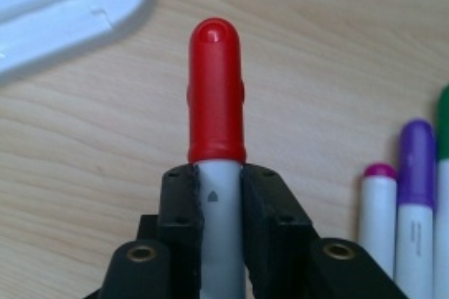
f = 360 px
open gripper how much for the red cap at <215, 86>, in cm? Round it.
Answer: 2 cm
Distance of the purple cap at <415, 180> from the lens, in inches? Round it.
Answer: 7 in
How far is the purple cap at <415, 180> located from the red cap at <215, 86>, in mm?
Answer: 118 mm
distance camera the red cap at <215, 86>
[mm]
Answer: 111 mm
